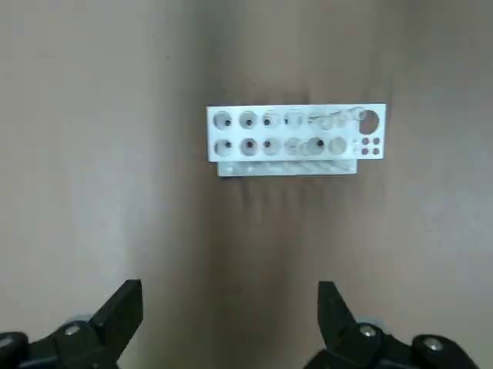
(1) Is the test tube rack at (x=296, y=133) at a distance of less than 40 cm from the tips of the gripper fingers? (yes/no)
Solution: yes
